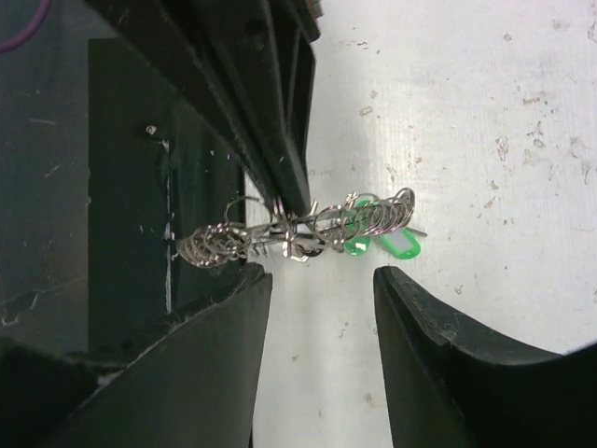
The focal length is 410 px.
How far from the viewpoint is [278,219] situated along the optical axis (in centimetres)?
18.0

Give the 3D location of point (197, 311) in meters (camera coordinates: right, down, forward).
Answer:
(-0.025, 0.021, 0.101)

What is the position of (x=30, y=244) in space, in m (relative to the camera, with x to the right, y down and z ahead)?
(-0.233, 0.017, 0.368)

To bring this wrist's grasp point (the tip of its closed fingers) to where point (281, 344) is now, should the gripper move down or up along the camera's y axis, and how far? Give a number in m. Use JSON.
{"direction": "down", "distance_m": 0.084}

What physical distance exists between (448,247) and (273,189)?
0.711ft

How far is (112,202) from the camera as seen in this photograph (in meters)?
0.363

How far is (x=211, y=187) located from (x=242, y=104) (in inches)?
8.44

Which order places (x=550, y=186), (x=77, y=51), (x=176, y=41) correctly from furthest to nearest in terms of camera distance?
(x=77, y=51)
(x=550, y=186)
(x=176, y=41)

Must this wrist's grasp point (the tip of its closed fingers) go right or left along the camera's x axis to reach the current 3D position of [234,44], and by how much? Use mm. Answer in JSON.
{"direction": "left", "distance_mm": 29}

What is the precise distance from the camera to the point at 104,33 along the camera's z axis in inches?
14.88

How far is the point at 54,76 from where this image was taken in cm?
37.9

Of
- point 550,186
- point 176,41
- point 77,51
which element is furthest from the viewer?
point 77,51

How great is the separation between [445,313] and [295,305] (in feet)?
0.845

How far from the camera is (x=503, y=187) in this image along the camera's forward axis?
33.7cm

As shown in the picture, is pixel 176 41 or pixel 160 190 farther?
pixel 160 190

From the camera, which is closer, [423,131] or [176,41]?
[176,41]

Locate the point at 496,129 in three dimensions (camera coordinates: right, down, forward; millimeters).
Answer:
(174, -83, 341)

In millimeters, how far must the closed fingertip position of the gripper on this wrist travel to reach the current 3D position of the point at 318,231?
41

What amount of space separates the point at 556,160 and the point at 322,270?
8.87 inches

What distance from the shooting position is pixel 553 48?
0.343 meters

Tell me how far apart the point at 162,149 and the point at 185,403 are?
1.076ft

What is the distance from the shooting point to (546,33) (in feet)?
1.129

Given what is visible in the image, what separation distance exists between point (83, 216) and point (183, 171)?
9.5cm

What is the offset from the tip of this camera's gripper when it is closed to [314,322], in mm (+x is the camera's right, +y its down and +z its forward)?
(6, 65, 193)

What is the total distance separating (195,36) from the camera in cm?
13.6

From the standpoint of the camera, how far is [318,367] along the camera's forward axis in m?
0.338
